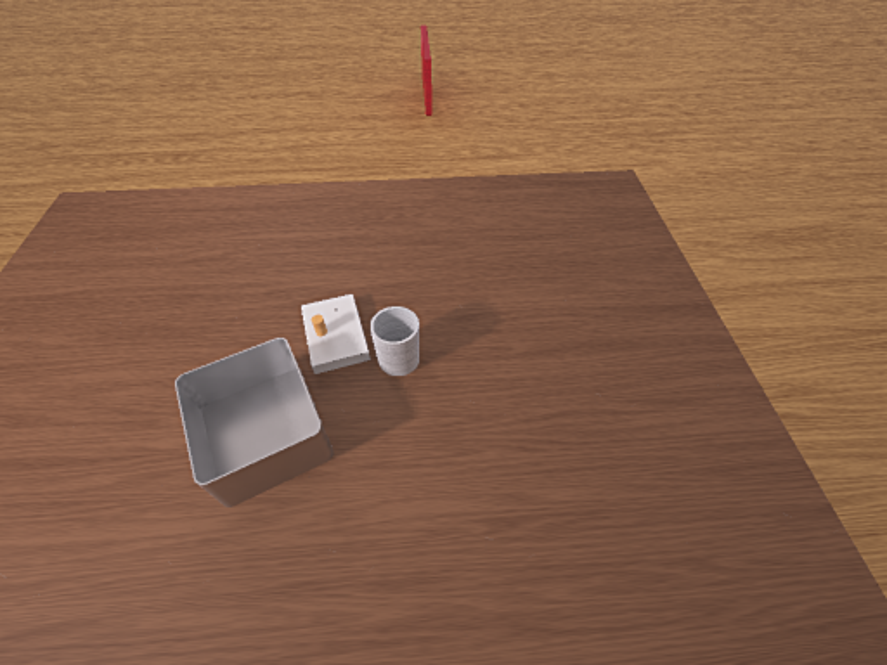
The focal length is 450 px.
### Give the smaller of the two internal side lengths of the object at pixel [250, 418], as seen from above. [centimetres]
12

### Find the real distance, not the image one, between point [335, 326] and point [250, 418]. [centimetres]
15

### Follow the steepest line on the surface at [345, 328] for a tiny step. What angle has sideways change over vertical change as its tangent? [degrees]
90

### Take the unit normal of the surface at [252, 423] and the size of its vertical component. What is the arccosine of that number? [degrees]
0

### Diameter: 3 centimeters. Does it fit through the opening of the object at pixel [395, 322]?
yep

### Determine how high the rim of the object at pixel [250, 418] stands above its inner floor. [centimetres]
7

